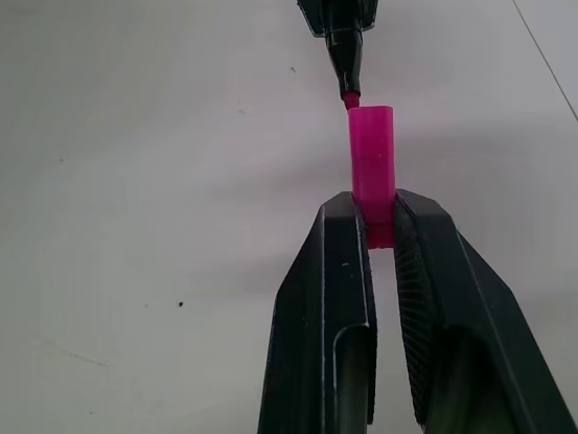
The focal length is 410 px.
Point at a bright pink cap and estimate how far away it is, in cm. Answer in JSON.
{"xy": [370, 154], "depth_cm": 9.4}
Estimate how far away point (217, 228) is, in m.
0.176
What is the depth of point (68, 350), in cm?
14.9
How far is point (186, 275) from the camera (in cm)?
16.6
